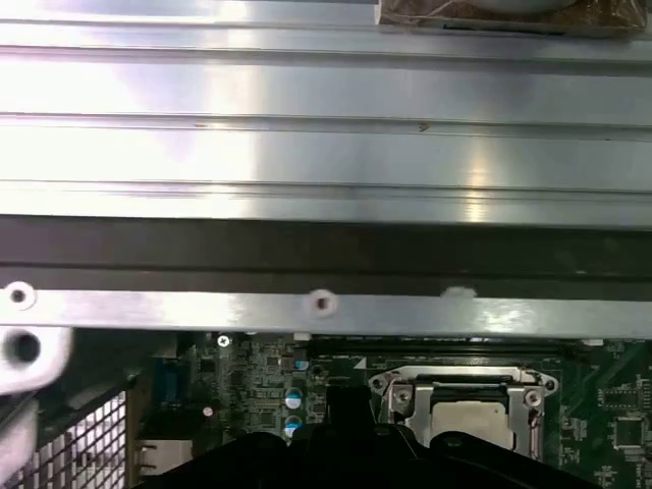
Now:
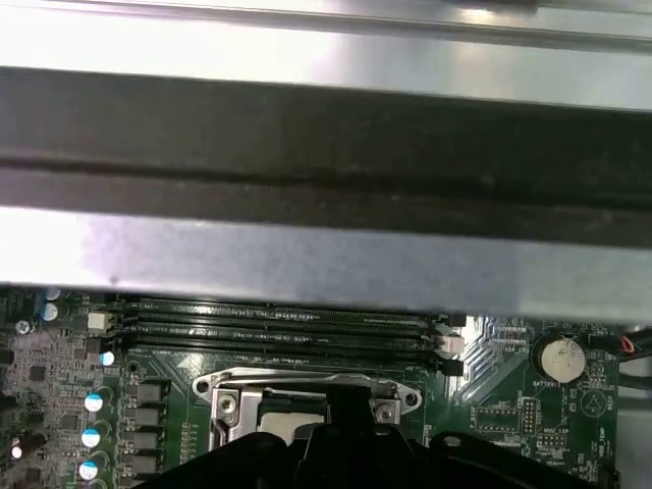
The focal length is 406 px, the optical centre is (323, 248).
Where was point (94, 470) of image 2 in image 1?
hidden
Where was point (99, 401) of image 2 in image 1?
[298, 401]
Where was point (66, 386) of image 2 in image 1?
[261, 389]
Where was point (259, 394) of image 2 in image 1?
[430, 388]
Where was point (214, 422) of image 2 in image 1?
[391, 412]
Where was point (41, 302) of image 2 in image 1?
hidden
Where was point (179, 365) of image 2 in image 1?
[356, 366]
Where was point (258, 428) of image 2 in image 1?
[429, 415]
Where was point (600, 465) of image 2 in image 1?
out of view
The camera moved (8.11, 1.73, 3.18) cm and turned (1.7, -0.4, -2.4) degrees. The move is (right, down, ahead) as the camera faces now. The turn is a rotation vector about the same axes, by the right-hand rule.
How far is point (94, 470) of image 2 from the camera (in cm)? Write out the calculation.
Same point in image 1: hidden, so can't triangulate
Estimated depth ~ 17.1 cm
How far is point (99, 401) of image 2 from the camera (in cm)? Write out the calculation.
Same point in image 1: (298, 401)
Lens distortion: small
Without the rotation = (298, 401) rotated by (-1.7, 0.4, 2.4) degrees = (294, 414)
Disparity in x = 294 - 99 = 195 px
Pixels from centre = 294 - 323 = -29 px
Depth = (focal length * move right - pixels from centre * move ahead) / disparity = (406 * 8.11 - (-29) * 3.18) / 195 = (3292.66 - (-92.22)) / 195 = 3384.88 / 195 = 17.4 cm
